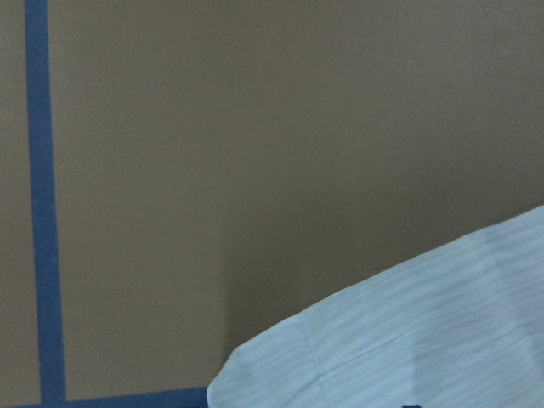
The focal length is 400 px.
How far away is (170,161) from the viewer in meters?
0.172

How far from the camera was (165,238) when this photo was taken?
0.554 ft

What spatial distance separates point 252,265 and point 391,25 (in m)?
0.127

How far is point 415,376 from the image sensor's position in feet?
0.536

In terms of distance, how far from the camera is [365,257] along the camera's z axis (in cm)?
17.0

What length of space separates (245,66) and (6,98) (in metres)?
0.106

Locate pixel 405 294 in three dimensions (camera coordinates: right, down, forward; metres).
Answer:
(0.056, 0.037, 0.168)

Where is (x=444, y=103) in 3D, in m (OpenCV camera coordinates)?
(0.078, -0.047, 0.179)

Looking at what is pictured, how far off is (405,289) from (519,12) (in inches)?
5.54

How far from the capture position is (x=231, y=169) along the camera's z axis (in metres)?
0.173

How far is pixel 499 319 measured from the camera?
167 millimetres

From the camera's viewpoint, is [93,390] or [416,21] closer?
[93,390]

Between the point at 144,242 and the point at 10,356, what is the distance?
0.071 m

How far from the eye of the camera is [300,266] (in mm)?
169

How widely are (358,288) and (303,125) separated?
7.5 cm

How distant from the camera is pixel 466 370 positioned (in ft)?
0.538

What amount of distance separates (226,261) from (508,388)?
0.424ft

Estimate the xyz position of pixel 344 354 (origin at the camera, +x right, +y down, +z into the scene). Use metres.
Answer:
(0.030, 0.061, 0.164)

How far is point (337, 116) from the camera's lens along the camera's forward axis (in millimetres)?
176
